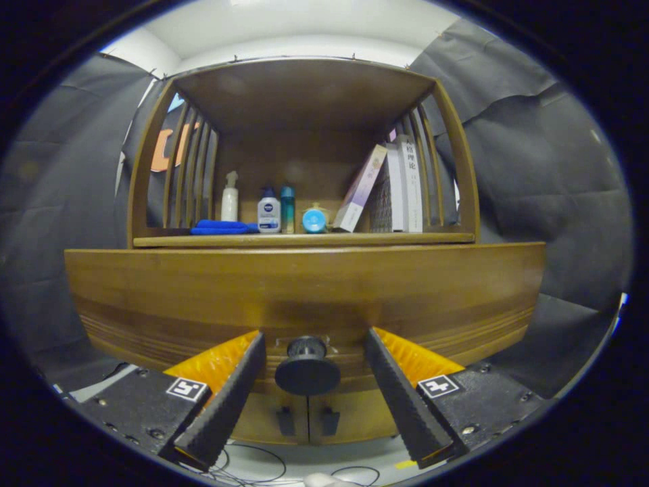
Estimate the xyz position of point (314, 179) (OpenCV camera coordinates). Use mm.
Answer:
(-27, -210, 599)

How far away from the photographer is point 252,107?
0.42m

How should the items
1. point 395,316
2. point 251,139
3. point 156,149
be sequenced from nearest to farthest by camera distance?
point 395,316, point 251,139, point 156,149

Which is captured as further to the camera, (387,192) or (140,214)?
(387,192)

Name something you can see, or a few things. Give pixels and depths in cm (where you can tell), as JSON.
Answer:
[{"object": "white-and-blue bottle", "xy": [268, 211], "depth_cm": 55.2}, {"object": "folded blue cloth", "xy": [222, 225], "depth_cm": 45.1}, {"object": "blue-lidded jar", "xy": [314, 220]}, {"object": "white spray bottle", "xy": [229, 197], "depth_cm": 54.0}, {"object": "wooden countertop", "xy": [416, 238], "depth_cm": 27.8}]

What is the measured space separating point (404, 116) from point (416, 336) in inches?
22.15

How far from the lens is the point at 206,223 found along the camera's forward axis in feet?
1.47

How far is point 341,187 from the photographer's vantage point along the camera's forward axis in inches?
23.87

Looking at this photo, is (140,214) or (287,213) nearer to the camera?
(140,214)

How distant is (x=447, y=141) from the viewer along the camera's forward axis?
81.7 centimetres

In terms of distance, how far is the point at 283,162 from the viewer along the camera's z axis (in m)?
0.59

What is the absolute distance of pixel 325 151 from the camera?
0.59 meters

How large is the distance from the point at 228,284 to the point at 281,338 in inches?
2.33

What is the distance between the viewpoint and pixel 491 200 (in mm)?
639

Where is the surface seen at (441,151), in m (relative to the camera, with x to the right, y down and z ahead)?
(0.591, -0.524, 0.877)

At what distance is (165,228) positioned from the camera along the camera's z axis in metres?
0.34

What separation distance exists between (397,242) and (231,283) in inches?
8.45

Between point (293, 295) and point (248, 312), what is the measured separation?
36mm
